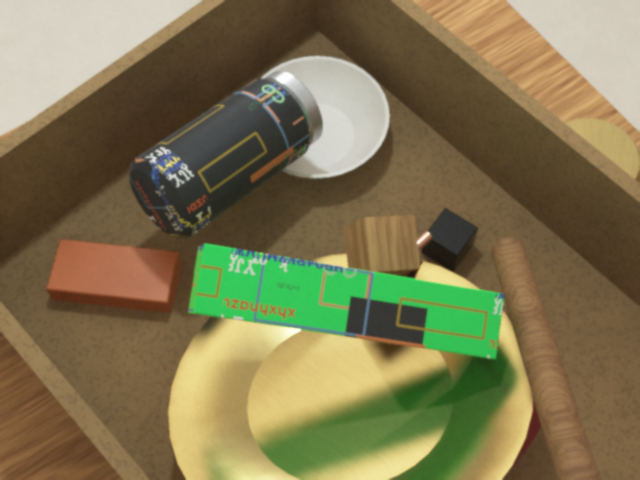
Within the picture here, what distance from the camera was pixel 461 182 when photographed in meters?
0.834

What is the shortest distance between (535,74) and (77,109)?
41.1 cm

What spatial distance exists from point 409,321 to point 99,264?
275 millimetres

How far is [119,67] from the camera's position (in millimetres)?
749

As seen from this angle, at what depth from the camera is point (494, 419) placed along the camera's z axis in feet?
2.119

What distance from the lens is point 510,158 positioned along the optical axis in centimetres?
78.8

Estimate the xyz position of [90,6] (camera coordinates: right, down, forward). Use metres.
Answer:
(-0.490, -0.498, 2.082)

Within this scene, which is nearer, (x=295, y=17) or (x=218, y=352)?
(x=218, y=352)

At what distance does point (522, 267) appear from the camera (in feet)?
2.300

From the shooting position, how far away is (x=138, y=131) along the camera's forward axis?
32.18 inches

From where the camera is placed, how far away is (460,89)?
2.557ft

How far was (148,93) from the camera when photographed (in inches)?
31.11

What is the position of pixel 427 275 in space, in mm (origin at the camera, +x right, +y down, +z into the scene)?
(82, 27, 740)

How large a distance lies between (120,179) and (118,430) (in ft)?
0.726

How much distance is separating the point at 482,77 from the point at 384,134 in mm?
106

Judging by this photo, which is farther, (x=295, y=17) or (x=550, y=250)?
(x=295, y=17)

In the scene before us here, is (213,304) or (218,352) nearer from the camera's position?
(213,304)
